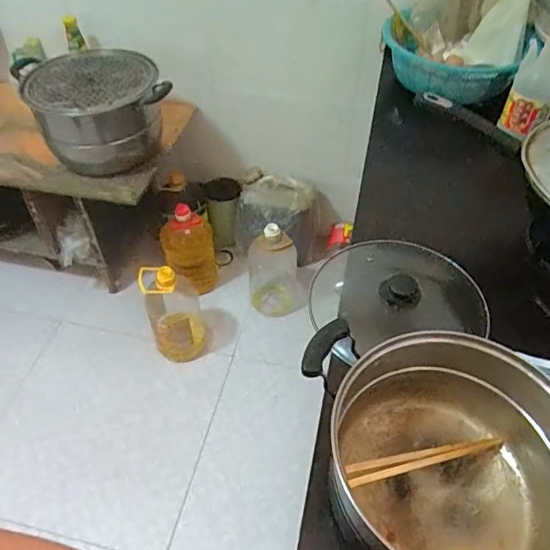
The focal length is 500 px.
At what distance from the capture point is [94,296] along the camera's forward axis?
1.748 m

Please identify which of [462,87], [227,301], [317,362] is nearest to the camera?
[317,362]

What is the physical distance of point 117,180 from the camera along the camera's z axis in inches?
55.26

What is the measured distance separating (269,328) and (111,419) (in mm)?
557

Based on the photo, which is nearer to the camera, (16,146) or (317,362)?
(317,362)

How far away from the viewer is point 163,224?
1.561 meters

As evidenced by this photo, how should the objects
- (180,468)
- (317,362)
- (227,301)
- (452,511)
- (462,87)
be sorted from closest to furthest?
(317,362)
(452,511)
(462,87)
(180,468)
(227,301)

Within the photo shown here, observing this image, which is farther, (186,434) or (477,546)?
(186,434)

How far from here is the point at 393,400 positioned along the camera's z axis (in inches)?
24.96

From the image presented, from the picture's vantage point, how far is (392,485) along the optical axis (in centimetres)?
57.8

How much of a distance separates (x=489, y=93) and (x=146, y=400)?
4.041 ft

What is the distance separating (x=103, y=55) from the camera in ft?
4.675

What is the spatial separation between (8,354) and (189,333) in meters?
0.692

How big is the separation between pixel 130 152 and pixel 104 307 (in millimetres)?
608

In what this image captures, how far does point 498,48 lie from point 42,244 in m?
1.441

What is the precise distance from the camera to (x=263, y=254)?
4.785 ft

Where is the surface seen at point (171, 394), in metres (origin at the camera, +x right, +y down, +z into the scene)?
(-0.317, 0.364, 1.530)

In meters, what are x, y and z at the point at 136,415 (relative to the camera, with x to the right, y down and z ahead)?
(-0.413, 0.419, 1.495)

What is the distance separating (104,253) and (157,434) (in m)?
0.617

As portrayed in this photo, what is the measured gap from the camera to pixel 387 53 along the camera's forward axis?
114.0 cm

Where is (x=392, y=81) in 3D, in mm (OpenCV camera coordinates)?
(267, -442, 1140)

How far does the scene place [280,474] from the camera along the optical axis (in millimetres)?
1377

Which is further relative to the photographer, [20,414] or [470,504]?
[20,414]
